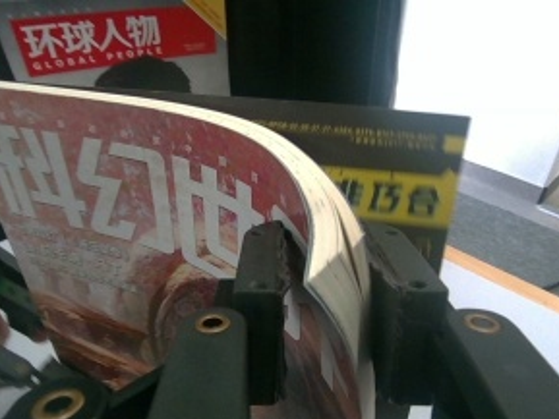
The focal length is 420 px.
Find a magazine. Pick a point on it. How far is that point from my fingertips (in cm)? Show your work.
Where the fingertips would meet: at (316, 255), depth ≈ 11.2 cm
Magazine: at (132, 43), depth ≈ 41.8 cm
Ahead = object depth - fingertip depth = 41.8 - 11.2 = 30.6 cm
Right of the fingertips ≈ -16.0 cm
Down from the fingertips ≈ -19.4 cm
Distance = sqrt(ahead^2 + right^2 + down^2) = sqrt(30.6^2 + (-16.0)^2 + (-19.4)^2) = 39.6 cm
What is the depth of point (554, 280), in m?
1.37
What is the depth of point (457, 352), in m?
0.07
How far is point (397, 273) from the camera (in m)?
0.08
